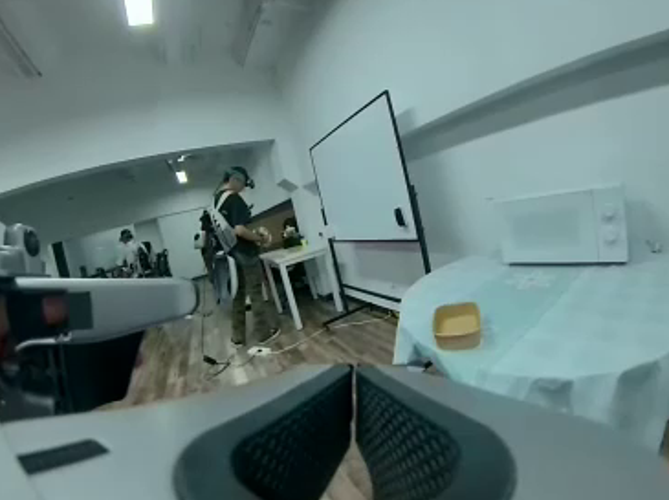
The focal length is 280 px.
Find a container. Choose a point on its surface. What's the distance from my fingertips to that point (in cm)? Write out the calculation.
Where the fingertips would meet: pixel (343, 363), depth ≈ 10.7 cm
Container: pixel (457, 326), depth ≈ 67.5 cm
Forward = object depth - fingertip depth = 67.5 - 10.7 = 56.8 cm
Right of the fingertips ≈ 25.7 cm
Down from the fingertips ≈ 18.9 cm
Total distance = √(forward² + right² + down²) = √(56.8² + 25.7² + 18.9²) = 65.1 cm
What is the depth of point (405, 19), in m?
1.359
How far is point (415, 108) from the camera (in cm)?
151.9
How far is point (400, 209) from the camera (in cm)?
162.3
